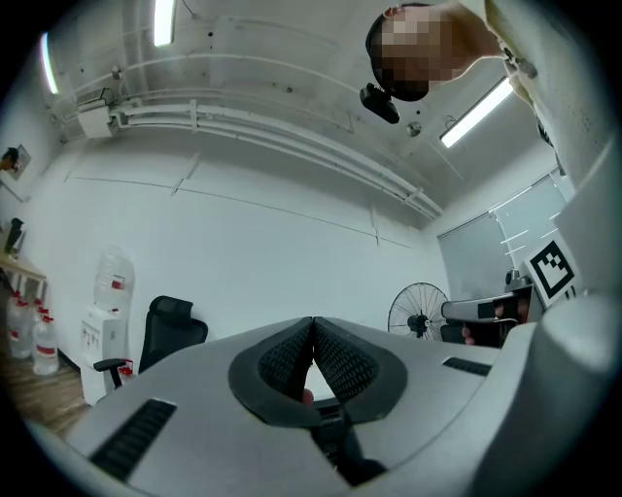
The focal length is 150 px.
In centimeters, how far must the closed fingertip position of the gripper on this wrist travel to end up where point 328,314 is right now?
144.9

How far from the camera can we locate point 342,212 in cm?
210.2

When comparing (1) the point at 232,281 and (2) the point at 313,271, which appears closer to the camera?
(1) the point at 232,281

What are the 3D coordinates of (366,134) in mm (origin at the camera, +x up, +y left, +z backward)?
(2136, -1054, -2317)

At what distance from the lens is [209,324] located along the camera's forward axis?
3.223 ft

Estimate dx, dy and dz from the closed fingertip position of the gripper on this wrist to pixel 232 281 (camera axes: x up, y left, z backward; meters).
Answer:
(-0.264, 0.704, -1.085)

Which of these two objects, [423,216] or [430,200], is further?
[423,216]

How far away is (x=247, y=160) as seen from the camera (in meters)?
1.830

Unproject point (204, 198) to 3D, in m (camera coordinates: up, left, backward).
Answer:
(0.527, 1.177, -1.376)

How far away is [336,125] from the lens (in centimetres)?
190.3

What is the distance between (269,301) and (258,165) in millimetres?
1794

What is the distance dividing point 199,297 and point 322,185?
2.098m

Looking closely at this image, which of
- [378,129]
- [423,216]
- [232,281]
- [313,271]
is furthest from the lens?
[423,216]

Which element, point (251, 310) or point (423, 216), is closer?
point (251, 310)

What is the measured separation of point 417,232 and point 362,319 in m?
2.484

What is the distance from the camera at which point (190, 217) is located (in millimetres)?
1238

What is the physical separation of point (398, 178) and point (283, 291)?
219.1 cm

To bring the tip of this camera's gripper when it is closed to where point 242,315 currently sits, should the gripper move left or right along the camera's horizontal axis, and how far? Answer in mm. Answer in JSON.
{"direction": "left", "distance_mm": 592}

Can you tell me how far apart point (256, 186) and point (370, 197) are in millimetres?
2026

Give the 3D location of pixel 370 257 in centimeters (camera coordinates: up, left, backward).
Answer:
(-15.9, -81.6, -194.5)

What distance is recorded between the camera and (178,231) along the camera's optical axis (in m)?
1.146

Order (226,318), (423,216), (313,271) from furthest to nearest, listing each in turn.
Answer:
(423,216), (313,271), (226,318)

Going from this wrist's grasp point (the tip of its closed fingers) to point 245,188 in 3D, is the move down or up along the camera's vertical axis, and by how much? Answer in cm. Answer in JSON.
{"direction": "up", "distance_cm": 74.9}

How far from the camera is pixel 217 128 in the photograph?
1.275 m

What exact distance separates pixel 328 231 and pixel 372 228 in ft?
2.772

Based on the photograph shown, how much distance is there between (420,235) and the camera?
2.842m

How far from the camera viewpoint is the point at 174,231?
44.41 inches
